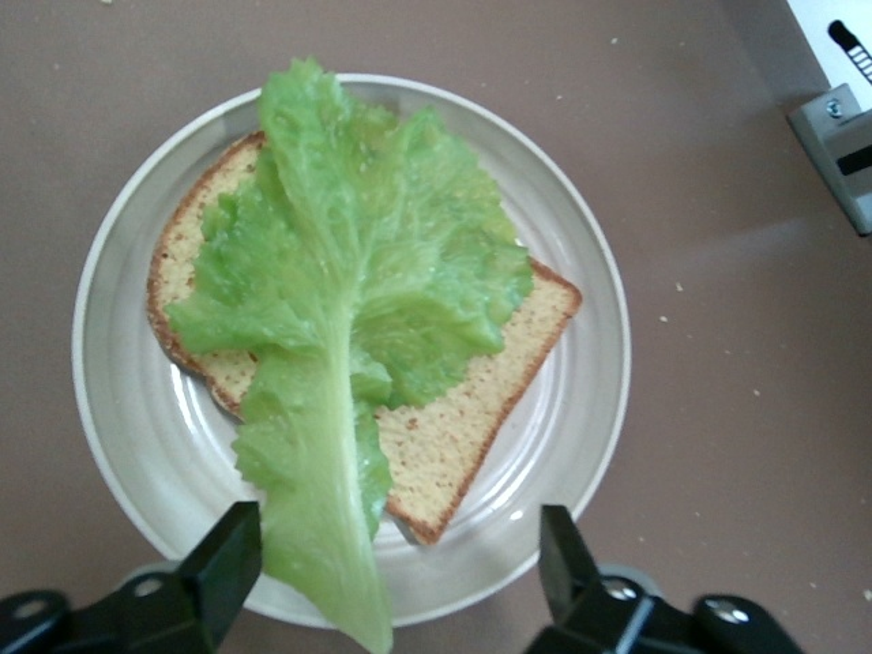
Query: To drop the beige plate at pixel x=572, y=451 out of the shot soonest, which way should the camera pan, right or left?
A. left
B. right
Result: A.
Query: Which image direction, left or right, takes a centred tool toward the beige plate at pixel x=572, y=451?
A. right
B. left
Result: A.
